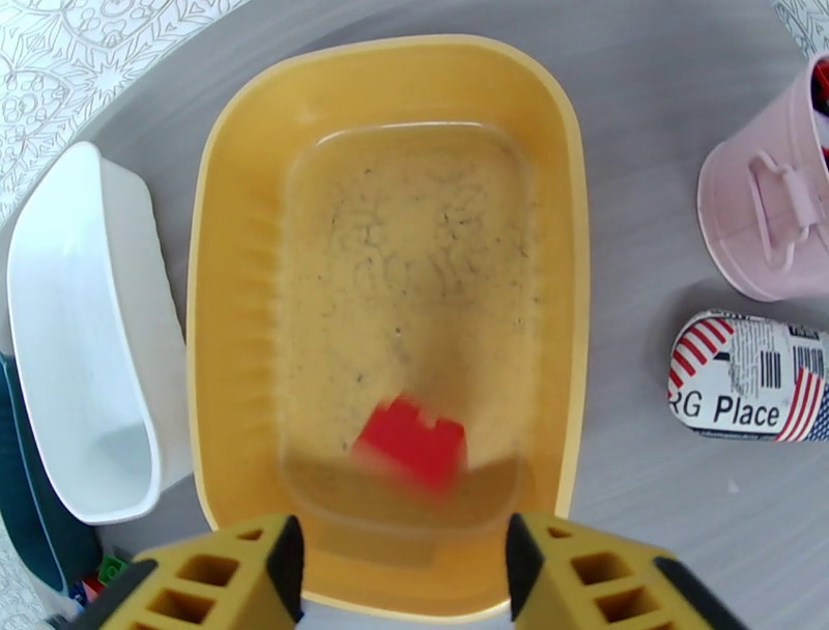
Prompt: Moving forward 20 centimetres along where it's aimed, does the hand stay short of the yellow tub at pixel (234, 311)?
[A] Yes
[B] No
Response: [B] No

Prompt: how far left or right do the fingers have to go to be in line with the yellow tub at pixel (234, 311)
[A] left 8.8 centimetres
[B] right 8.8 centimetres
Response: [A] left 8.8 centimetres

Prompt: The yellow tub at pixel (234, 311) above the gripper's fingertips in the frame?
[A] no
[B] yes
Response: [B] yes

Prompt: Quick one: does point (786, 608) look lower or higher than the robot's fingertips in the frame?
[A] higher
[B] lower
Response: [B] lower

